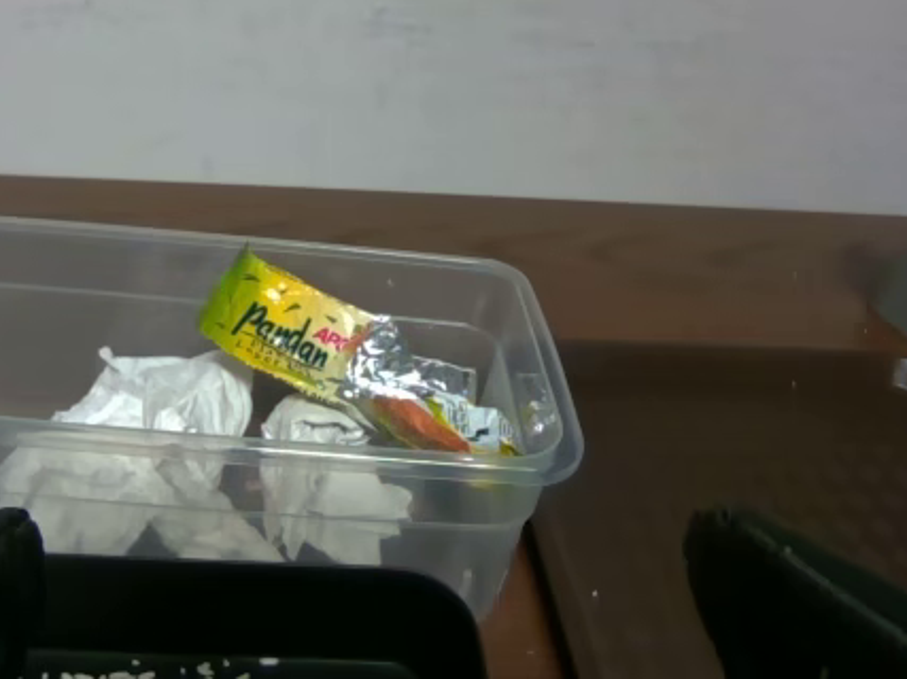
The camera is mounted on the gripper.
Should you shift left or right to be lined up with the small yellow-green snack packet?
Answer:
Left, as far as I can tell.
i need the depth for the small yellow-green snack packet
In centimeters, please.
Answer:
I'd estimate 29.8 centimeters.
